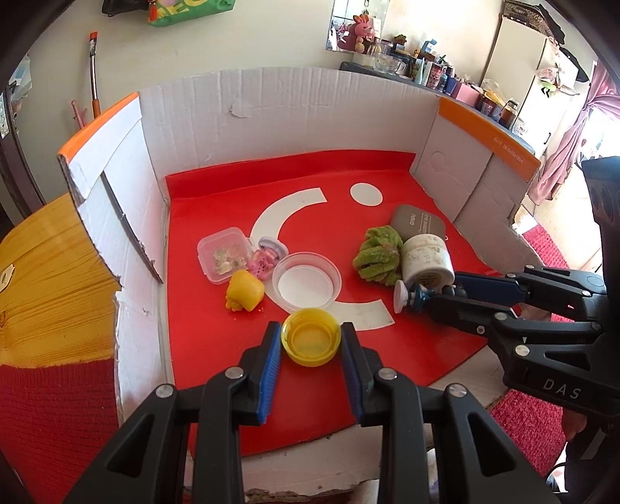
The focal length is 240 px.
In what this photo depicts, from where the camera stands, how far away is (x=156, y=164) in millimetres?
149

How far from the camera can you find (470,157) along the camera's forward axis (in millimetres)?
171

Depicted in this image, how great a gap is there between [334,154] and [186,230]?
15.0cm

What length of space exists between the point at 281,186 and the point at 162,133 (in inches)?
4.57

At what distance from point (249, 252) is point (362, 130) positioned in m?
0.159

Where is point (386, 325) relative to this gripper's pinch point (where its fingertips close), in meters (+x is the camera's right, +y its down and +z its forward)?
(0.047, 0.000, 0.009)

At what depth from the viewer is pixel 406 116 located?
19.0 cm

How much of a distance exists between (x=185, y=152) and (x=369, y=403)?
202 millimetres

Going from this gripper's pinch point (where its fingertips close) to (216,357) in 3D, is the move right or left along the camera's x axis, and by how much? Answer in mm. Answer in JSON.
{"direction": "left", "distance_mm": 51}

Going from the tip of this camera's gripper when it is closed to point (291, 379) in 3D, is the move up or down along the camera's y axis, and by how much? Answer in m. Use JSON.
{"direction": "down", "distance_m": 0.023}

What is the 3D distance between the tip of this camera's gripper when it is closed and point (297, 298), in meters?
0.023

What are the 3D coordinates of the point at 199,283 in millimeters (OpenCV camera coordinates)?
(-72, 9, 142)

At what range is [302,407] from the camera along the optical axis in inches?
4.13

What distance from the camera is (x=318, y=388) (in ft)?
0.368

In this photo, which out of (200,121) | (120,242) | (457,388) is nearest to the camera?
(457,388)

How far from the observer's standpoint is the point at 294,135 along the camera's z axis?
0.596 feet

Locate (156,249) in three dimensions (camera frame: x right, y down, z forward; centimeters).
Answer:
(-10.6, -1.3, 13.9)

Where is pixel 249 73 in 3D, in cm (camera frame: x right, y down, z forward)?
(-4.5, -14.5, 12.7)

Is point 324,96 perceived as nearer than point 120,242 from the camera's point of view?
No

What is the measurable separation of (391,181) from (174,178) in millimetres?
213

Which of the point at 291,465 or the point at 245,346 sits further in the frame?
the point at 245,346

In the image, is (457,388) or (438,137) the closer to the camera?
(457,388)

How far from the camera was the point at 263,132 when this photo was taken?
0.557ft

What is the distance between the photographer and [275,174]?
0.664 ft

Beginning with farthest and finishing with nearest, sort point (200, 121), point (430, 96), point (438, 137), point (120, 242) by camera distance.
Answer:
1. point (438, 137)
2. point (430, 96)
3. point (200, 121)
4. point (120, 242)

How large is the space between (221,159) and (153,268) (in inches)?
4.15

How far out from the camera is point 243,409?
6.5 centimetres
